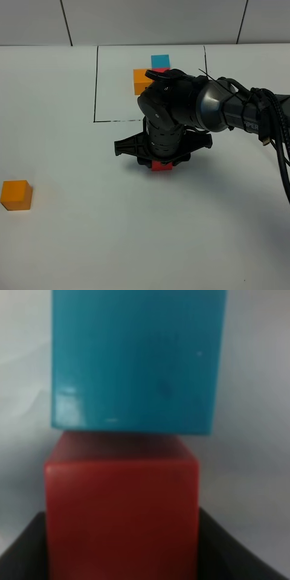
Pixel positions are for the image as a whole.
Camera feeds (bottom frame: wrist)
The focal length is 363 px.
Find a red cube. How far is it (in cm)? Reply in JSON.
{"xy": [120, 514], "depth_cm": 9.3}
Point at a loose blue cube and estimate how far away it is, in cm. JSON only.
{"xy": [138, 359], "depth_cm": 8.6}
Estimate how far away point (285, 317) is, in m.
0.115
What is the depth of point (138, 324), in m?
0.085
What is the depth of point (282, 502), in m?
0.125
